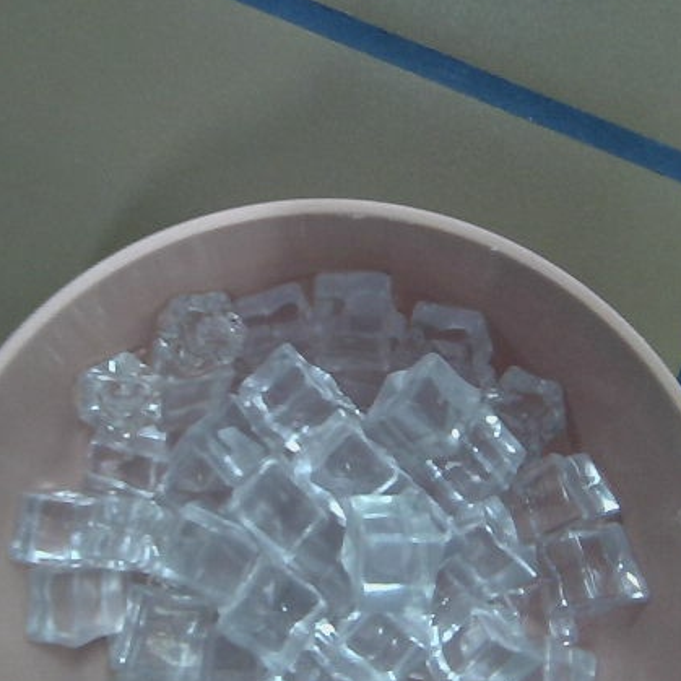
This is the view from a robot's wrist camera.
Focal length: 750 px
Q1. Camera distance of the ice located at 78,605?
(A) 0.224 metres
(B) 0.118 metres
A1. A

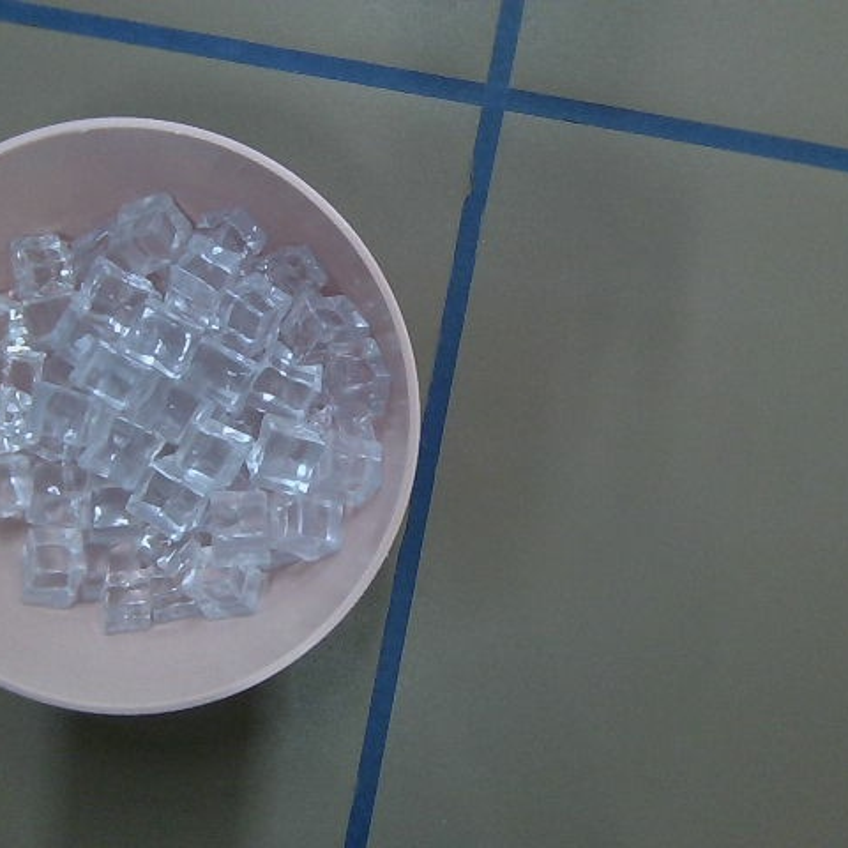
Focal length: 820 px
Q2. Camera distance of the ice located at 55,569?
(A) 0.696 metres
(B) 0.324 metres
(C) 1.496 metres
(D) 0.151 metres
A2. B

